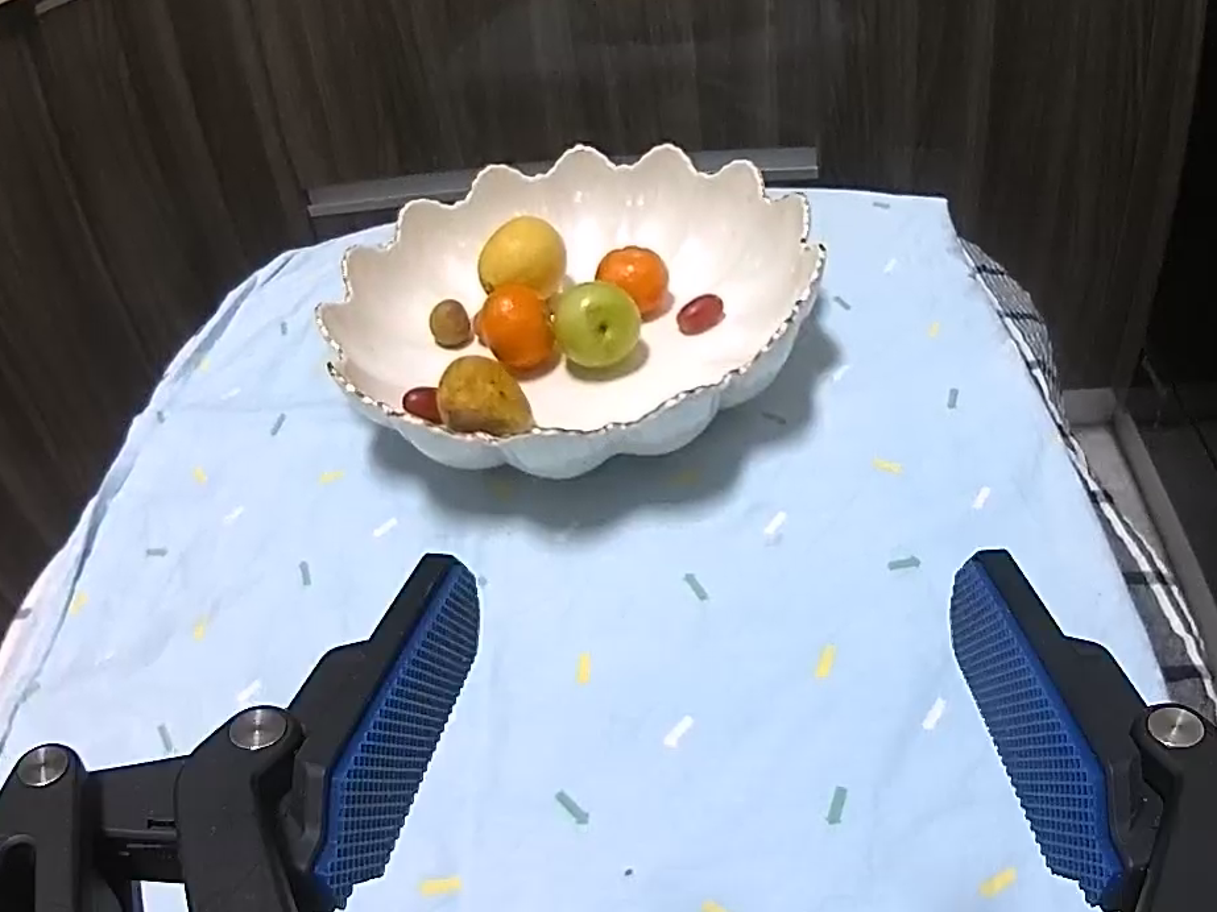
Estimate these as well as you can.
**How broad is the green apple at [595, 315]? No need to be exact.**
5 cm

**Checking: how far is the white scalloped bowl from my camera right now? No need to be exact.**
51 cm

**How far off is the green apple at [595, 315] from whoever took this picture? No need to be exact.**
43 cm

